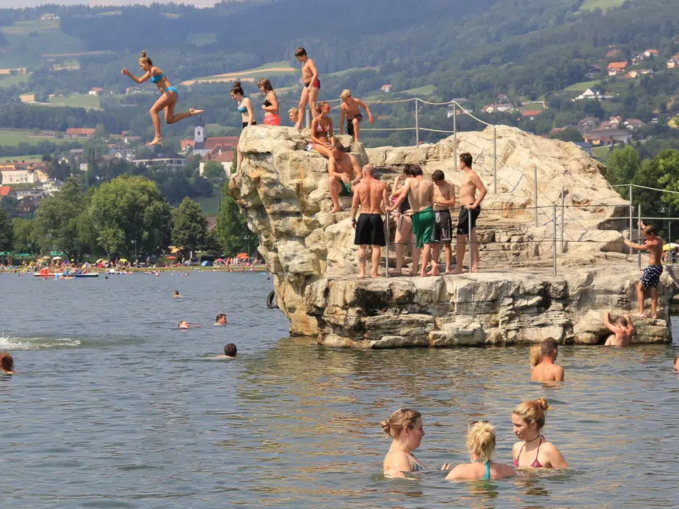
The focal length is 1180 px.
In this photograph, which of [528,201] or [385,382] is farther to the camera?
[528,201]

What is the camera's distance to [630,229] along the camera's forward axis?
25.4 metres

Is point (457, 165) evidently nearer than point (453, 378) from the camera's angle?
No

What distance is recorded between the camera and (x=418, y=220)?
75.1ft

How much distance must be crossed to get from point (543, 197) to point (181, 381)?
1114 centimetres

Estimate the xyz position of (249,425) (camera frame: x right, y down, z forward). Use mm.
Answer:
(-1188, 2273, 15704)

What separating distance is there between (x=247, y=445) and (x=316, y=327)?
1403 centimetres

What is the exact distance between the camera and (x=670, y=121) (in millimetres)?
63825

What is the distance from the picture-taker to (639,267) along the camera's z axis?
2444 centimetres

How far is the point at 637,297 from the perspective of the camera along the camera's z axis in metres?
23.5

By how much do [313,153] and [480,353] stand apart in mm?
7190

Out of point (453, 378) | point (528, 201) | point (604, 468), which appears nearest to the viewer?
point (604, 468)

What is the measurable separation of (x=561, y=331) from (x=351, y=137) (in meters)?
7.51

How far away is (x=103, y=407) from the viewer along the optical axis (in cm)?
1771

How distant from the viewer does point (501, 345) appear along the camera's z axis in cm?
2330

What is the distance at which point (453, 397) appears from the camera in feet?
56.8

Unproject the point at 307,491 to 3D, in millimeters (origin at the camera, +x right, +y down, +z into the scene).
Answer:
(-321, 2369, 11826)

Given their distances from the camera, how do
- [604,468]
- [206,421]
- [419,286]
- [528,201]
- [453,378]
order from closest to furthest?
[604,468]
[206,421]
[453,378]
[419,286]
[528,201]

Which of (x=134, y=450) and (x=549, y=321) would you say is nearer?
(x=134, y=450)

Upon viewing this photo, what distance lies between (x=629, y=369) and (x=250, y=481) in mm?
9653

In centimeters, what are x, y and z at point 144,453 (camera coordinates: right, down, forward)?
(-229, 234, 1392)

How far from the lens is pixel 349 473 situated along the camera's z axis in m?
12.5

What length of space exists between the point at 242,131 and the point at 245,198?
168 cm
